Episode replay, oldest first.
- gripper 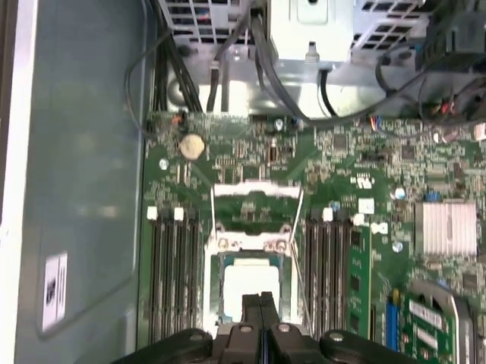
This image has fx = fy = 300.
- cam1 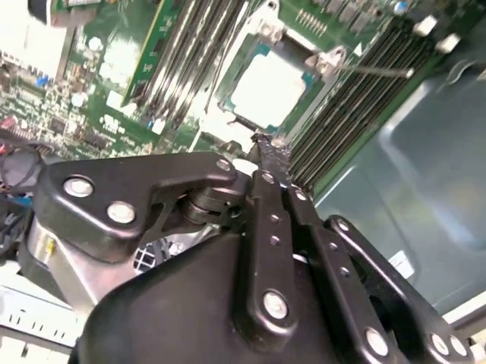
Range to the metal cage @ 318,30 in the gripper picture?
6.8 in
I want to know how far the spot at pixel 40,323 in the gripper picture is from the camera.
4.8 in
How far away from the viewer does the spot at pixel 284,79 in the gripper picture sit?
10.6 in
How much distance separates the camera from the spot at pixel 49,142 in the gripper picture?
4.8 in
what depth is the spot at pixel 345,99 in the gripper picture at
10.5 in
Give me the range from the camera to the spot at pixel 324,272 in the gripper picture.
9.5 in
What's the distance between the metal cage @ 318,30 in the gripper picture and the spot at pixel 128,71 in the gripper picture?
5.1 in
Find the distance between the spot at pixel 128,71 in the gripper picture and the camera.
8.3 in
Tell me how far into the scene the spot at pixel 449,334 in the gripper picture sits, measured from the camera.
7.0 in
